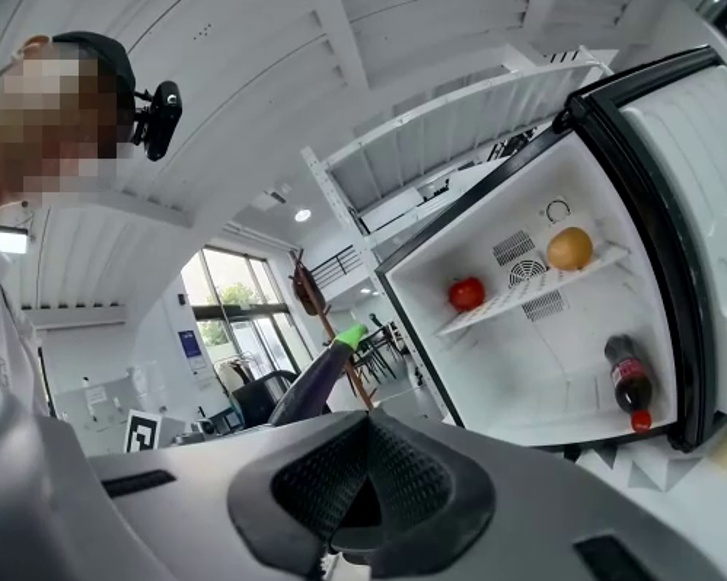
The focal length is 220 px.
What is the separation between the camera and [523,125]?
1164mm

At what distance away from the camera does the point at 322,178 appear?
87.4 cm

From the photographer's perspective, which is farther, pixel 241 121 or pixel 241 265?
pixel 241 265

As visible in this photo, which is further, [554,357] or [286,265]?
[286,265]

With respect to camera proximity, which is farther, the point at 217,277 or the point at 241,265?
the point at 241,265

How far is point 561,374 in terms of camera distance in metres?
0.379

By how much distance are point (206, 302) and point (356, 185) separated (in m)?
4.003

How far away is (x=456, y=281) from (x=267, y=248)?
6.523 m

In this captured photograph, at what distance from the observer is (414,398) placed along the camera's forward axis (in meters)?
2.083

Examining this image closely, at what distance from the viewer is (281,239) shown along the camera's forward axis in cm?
640.8

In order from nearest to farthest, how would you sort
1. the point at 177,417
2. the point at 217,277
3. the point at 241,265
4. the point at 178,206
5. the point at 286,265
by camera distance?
the point at 178,206
the point at 177,417
the point at 217,277
the point at 241,265
the point at 286,265

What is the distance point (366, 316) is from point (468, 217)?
18.369ft

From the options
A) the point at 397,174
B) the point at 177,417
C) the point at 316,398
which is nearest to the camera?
the point at 316,398

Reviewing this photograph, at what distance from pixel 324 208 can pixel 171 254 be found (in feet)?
15.400

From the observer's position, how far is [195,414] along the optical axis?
231.9 centimetres

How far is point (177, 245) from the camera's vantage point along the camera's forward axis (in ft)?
5.774

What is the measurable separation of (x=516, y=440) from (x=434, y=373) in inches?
8.38

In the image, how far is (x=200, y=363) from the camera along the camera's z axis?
286.9 centimetres

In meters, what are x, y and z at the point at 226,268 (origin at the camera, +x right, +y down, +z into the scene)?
(-3.223, -0.537, 4.734)

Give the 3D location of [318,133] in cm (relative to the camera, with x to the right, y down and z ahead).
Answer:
(-36.4, -126.0, 154.9)

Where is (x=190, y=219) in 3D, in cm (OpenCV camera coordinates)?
(-160.3, -67.5, 170.7)

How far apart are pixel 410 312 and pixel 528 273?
0.266 metres

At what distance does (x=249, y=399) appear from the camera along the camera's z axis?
0.750m
